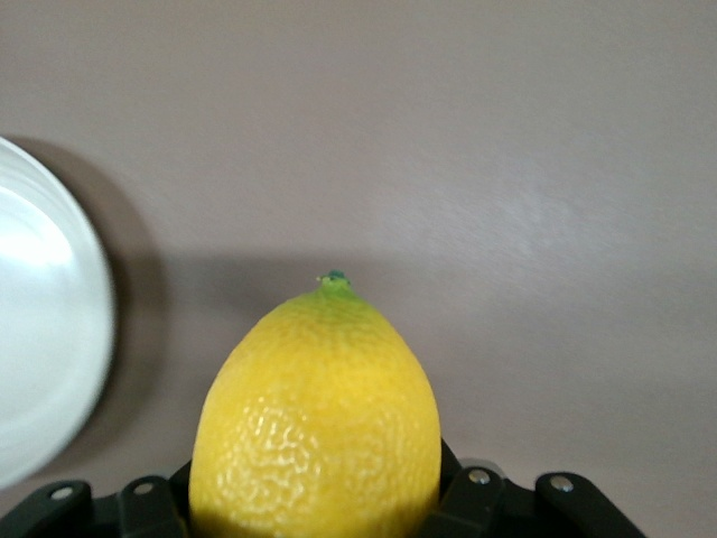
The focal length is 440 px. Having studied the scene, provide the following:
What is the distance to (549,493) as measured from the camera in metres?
0.101

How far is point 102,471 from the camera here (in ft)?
0.814

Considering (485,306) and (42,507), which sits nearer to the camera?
(42,507)

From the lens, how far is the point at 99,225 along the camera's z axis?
24.4cm

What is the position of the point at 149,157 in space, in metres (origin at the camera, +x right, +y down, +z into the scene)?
(-0.119, -0.064, 0.242)

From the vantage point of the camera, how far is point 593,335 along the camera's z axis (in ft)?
0.760

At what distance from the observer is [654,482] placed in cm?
23.2

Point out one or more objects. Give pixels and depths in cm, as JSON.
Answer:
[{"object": "lemon", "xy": [317, 415], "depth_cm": 9.2}]

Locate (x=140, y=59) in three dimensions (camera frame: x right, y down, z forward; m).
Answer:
(-0.124, -0.118, 0.241)

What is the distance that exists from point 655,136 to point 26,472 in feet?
1.271

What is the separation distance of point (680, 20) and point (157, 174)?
29.3 cm

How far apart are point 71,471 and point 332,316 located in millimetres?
235

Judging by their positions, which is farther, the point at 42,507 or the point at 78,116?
the point at 78,116

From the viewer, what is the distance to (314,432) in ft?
0.295

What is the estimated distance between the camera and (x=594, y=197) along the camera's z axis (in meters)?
0.230

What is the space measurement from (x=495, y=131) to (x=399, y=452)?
0.623ft

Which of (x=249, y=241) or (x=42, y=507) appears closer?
(x=42, y=507)

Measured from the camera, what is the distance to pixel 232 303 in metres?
0.241
